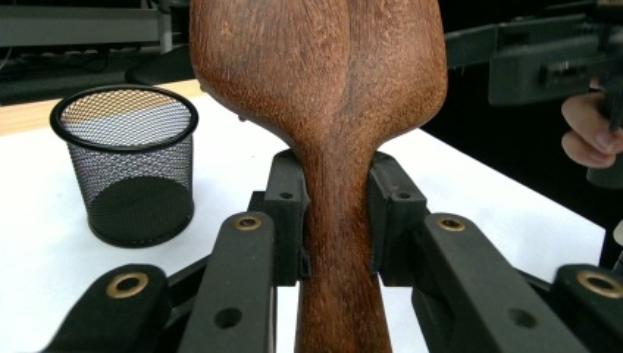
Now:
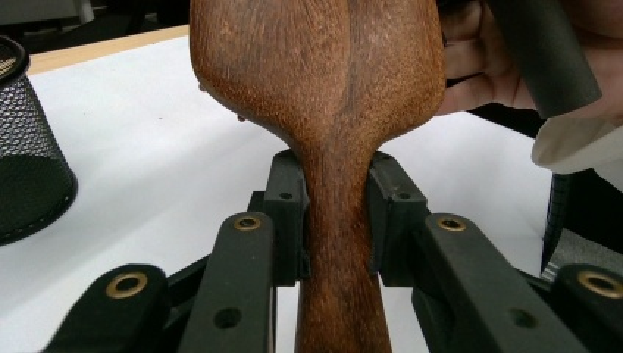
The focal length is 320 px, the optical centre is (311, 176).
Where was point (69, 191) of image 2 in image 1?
[190, 211]
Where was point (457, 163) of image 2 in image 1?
[504, 229]
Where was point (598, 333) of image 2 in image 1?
on the gripper
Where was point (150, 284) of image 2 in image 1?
on the gripper
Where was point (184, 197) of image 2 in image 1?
hidden
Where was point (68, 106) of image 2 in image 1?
hidden
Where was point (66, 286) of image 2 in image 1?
hidden
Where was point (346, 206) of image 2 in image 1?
moved
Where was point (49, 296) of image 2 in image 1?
hidden
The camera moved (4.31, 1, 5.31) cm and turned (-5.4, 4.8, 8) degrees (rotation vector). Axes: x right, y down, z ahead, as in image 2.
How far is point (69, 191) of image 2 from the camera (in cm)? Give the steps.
Same point in image 1: (190, 211)
Lens distortion: small
Corrected for the turn = (190, 211) rotated by (5.4, -4.8, -8) degrees = (164, 200)
Parallax in x = 164 - 69 = 95 px
Pixels from centre = 164 - 311 = -147 px
Depth = (focal length × move right - pixels from centre × move ahead) / parallax = (320 × 4.31 - (-147) × 5.31) / 95 = (1379.2 - (-780.57)) / 95 = 2159.77 / 95 = 22.7 cm
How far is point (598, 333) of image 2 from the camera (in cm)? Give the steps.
Same point in image 1: it moves with the camera, so can't triangulate
Depth ≈ 5.1 cm
